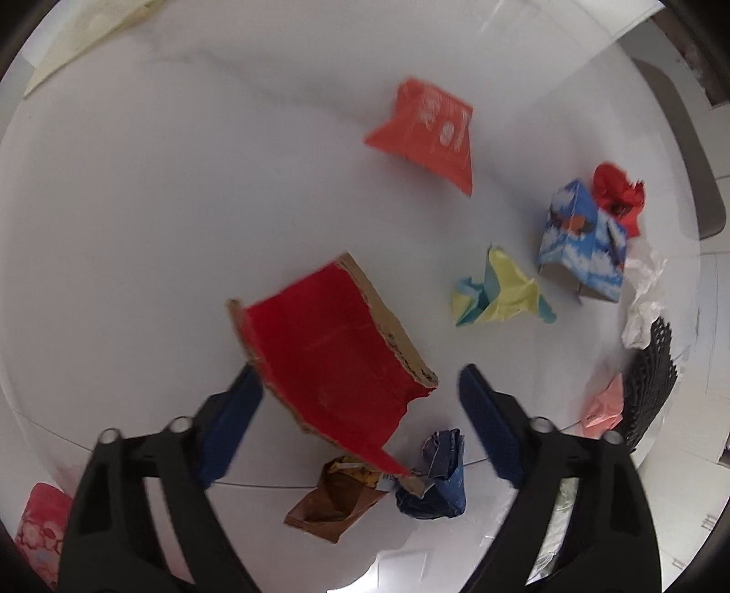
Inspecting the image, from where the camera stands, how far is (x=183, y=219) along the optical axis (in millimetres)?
126

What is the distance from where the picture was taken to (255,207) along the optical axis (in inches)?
5.14

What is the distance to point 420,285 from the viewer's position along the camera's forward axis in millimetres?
141

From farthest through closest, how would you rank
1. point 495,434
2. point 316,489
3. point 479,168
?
point 479,168 → point 316,489 → point 495,434

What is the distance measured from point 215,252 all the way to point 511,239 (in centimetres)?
16.5

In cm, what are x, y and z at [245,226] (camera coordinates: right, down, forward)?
(-5.7, -3.6, 13.0)

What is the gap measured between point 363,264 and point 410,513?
0.139m

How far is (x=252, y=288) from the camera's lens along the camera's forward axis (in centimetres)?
13.1

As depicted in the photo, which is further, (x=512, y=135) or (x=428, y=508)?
(x=512, y=135)

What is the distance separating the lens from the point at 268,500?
134mm

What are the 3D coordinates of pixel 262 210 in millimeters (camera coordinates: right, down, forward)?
(-49, -44, 131)

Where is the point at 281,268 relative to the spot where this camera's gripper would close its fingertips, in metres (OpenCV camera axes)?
(-0.037, -0.049, 0.002)

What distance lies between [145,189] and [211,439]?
14.5 centimetres

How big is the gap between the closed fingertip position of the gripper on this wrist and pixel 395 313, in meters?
0.034

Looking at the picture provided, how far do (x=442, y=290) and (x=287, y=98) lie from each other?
0.142 metres

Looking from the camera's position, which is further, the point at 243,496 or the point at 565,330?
the point at 565,330

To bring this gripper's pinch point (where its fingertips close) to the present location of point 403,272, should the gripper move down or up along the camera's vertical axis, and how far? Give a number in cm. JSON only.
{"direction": "up", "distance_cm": 4.8}

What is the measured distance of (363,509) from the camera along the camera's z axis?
0.118 meters

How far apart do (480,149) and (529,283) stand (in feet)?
0.298

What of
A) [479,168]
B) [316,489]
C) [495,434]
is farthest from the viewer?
[479,168]

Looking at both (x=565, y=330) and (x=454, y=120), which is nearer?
(x=454, y=120)

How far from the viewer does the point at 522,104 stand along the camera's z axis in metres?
0.149

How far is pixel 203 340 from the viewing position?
129 millimetres

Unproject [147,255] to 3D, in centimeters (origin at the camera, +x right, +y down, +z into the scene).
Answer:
(-11.9, -2.4, 12.3)

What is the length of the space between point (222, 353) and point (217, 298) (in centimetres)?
2.9

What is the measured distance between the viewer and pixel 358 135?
0.136 m

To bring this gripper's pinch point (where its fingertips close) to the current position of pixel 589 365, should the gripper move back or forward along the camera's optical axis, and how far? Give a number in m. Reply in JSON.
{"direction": "forward", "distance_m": 0.029}
